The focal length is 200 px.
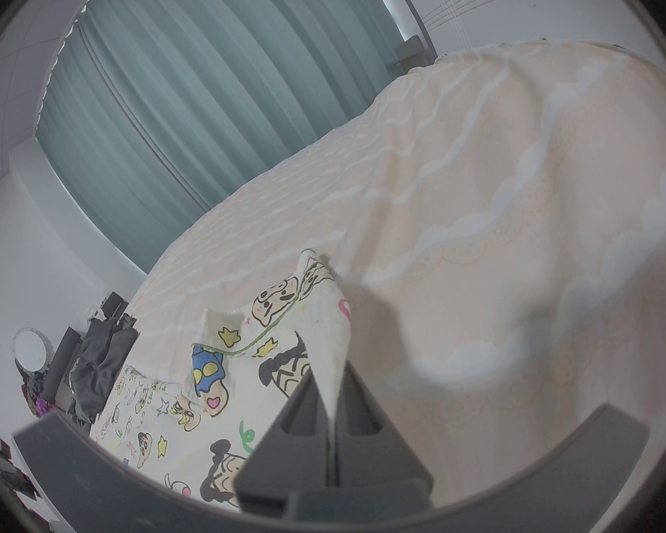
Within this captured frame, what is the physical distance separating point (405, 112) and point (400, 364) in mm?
320

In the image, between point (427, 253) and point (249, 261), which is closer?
point (427, 253)

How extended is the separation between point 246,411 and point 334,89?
137.3cm

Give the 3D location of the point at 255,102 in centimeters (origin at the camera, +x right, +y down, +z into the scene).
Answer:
(-45.7, -96.8, 90.1)

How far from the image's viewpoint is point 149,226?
4.819ft

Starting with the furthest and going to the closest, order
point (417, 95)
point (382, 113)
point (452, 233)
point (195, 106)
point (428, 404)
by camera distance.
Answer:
point (195, 106) → point (382, 113) → point (417, 95) → point (452, 233) → point (428, 404)

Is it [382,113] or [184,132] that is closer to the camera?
[382,113]

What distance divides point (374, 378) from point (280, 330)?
68 millimetres

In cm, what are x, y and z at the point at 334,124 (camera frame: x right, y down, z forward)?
(1.4, -85.8, 103.2)

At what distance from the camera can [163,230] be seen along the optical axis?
5.016ft

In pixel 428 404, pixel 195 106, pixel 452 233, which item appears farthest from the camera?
pixel 195 106

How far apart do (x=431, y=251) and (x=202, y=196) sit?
170.5 centimetres

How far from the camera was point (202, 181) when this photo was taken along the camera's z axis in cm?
123.6

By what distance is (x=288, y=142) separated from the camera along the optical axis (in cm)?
109.7

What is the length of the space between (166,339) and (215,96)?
1365 mm

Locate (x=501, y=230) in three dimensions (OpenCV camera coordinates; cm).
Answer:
(9.9, -1.9, 9.4)

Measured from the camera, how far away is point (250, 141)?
107.1cm

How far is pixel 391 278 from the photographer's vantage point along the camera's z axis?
0.130 meters

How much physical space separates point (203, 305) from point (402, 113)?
0.417 m

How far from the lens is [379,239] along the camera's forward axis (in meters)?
0.156

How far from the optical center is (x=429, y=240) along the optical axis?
0.127 metres

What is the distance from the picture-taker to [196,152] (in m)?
1.078

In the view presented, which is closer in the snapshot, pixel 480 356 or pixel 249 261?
pixel 480 356
